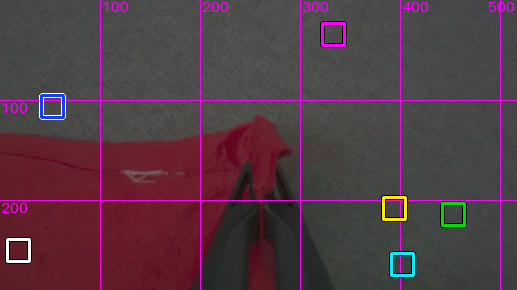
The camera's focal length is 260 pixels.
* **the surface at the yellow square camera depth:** 4.6 in
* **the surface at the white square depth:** 4.1 in
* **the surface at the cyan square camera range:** 4.4 in
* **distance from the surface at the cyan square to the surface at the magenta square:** 4.6 in
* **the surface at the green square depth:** 4.6 in
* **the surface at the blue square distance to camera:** 4.8 in
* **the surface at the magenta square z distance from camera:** 5.3 in
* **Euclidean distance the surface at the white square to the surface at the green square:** 7.7 in
